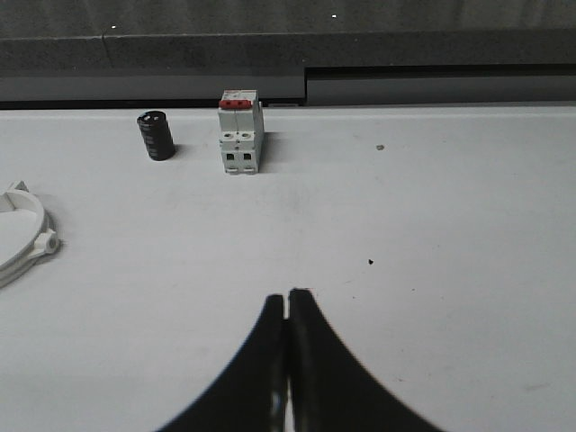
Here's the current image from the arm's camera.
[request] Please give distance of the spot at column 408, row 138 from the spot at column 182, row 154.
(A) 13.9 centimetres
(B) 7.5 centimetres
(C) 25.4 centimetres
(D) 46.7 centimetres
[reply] C
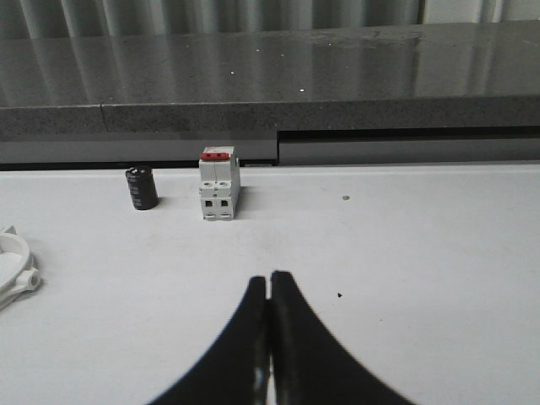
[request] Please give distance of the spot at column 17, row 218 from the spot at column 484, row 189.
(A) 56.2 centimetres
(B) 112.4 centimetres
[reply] A
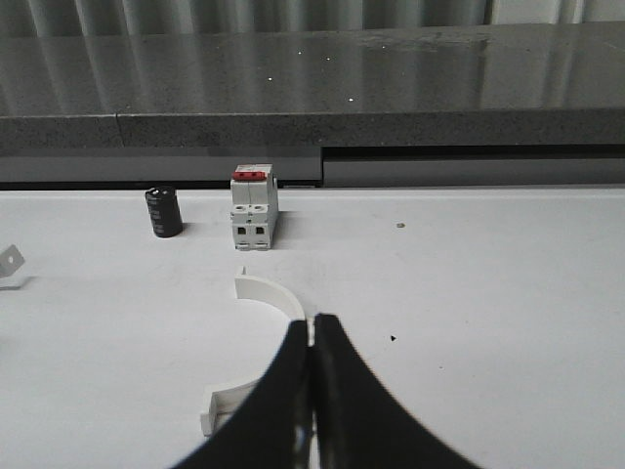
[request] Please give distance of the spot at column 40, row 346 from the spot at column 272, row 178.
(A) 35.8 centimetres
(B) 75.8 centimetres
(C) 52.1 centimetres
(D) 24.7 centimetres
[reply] D
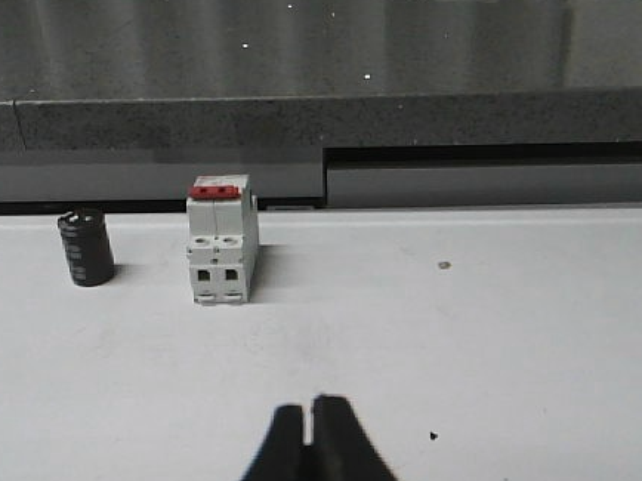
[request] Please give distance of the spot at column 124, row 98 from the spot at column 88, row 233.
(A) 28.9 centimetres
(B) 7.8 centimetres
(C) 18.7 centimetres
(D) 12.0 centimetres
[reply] D
